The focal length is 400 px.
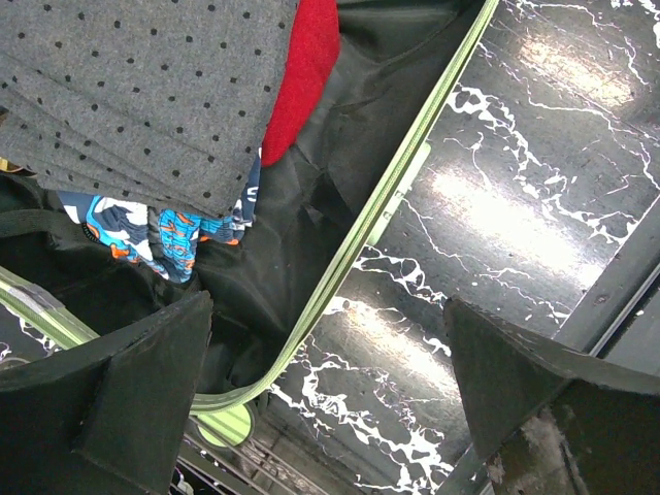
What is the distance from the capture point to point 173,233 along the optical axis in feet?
0.965

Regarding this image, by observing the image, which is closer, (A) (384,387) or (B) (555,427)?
(B) (555,427)

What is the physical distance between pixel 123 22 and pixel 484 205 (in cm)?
29.9

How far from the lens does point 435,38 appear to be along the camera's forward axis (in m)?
0.304

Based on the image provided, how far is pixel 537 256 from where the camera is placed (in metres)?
0.347

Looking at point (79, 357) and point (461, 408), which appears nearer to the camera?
point (79, 357)

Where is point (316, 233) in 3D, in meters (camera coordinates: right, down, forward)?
(-0.013, -0.015, 0.336)

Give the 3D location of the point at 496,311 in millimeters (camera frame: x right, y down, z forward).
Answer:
(146, 54, 354)

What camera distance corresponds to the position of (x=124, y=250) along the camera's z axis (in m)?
0.311

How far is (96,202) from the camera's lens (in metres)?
0.284

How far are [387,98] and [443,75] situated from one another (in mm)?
81

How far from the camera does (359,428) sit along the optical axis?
1.236 feet

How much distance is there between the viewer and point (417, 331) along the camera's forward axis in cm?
36.5

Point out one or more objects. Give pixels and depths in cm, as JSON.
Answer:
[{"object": "grey cloth", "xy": [134, 93], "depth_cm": 23.9}]

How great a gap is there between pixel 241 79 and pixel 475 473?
1.253ft

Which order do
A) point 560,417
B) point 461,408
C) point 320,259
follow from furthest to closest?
point 461,408 > point 320,259 > point 560,417

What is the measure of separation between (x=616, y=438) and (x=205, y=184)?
229 millimetres

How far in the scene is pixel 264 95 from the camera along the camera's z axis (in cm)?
24.8
